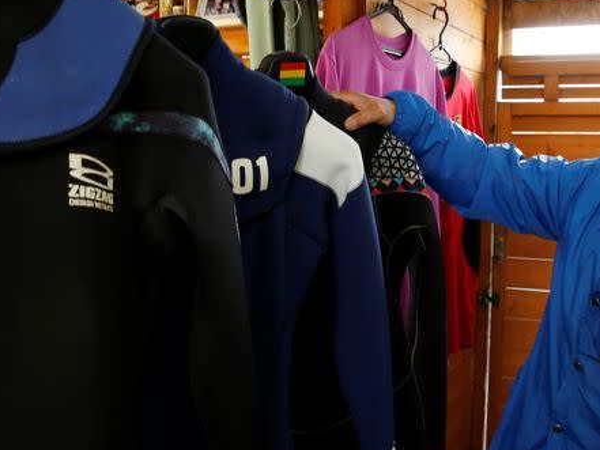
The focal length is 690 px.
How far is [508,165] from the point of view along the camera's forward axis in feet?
4.87

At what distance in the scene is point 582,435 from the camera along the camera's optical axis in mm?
1251

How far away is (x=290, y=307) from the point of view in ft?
3.68

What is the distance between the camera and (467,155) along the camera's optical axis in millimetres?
1464

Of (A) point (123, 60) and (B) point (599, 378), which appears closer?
(A) point (123, 60)

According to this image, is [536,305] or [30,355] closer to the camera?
[30,355]

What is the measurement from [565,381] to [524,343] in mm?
1808

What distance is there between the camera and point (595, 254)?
1288 mm

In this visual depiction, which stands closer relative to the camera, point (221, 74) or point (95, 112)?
point (95, 112)

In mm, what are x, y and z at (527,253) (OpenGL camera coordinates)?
(1003, -126, -2979)

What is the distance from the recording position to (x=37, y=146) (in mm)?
748

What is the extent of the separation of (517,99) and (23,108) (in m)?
2.58

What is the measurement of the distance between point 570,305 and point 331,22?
96cm

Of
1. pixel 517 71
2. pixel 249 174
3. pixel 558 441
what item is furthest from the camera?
pixel 517 71

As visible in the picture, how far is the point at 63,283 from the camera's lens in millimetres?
768

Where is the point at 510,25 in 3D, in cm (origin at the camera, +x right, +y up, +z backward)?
(93, 88, -300)

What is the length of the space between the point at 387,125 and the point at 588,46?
6.18ft

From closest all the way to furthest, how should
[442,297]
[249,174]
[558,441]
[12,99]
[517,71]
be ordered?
[12,99]
[249,174]
[558,441]
[442,297]
[517,71]

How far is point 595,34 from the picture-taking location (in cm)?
286

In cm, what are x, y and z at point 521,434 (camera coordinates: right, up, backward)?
(46, -43, -139)

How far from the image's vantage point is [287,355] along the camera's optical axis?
43.9 inches

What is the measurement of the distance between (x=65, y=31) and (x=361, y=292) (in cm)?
57

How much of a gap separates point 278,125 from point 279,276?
0.76 feet
